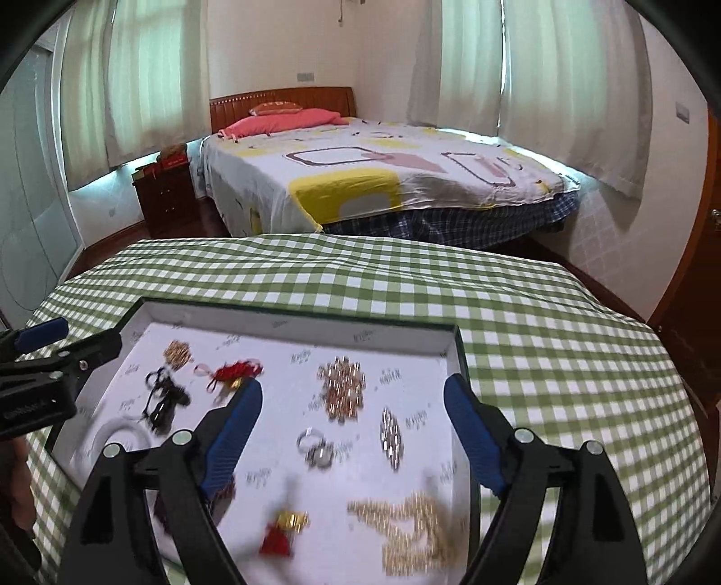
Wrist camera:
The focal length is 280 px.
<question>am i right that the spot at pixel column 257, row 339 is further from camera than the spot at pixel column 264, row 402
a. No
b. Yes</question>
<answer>b</answer>
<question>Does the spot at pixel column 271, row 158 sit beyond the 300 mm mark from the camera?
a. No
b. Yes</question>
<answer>b</answer>
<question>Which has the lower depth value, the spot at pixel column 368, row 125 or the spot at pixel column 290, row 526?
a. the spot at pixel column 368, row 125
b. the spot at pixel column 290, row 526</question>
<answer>b</answer>
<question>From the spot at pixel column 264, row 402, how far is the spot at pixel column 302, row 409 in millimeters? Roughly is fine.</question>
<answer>32 mm</answer>
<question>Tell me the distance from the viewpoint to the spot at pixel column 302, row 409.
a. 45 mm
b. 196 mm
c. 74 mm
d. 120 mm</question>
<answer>b</answer>
